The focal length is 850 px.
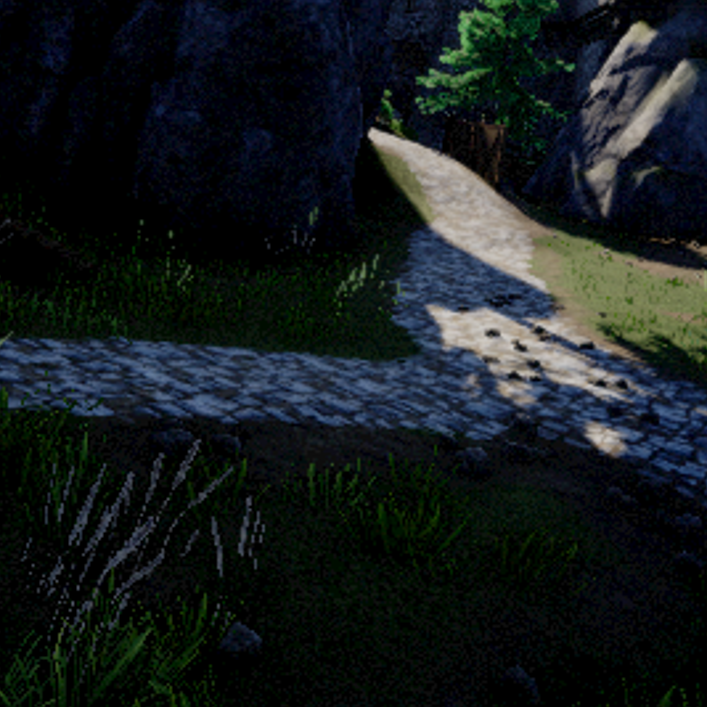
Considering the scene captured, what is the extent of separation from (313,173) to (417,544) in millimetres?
14088

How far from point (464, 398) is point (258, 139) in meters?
9.28

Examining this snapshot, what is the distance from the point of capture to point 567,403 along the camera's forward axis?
10.9 m

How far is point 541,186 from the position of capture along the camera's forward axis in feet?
114

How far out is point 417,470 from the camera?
276 inches

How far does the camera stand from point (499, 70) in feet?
106

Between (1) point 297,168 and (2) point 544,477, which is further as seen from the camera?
(1) point 297,168

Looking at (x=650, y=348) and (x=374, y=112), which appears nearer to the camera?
(x=650, y=348)

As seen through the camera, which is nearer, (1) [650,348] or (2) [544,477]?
(2) [544,477]

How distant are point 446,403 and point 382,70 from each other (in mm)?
17457

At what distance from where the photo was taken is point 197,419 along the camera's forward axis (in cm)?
722

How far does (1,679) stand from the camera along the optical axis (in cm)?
388

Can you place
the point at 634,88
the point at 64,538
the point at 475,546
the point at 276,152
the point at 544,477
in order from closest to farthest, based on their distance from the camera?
1. the point at 64,538
2. the point at 475,546
3. the point at 544,477
4. the point at 276,152
5. the point at 634,88

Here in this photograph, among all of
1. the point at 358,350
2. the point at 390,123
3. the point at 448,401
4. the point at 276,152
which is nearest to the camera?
the point at 448,401

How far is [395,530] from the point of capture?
589cm

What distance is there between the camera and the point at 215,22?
16.6 m

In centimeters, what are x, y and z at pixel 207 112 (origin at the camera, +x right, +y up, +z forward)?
(-301, 500, 1722)

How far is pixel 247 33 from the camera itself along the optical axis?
16.8m

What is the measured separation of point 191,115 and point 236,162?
1353 millimetres

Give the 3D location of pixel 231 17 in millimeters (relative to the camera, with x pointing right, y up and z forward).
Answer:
(-2447, 6765, 16589)

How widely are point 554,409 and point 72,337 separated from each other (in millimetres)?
5799

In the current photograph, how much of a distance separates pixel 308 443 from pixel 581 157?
26.3 meters

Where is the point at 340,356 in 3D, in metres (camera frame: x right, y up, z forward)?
(-0.18, -0.02, 11.49)
